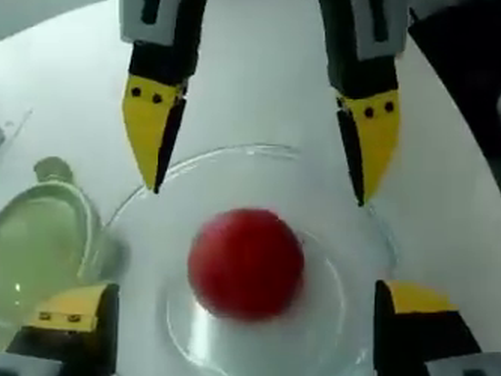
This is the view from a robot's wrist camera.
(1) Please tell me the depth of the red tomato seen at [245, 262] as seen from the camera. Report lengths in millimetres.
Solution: 158
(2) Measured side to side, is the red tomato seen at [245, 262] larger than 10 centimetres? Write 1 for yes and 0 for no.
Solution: 0
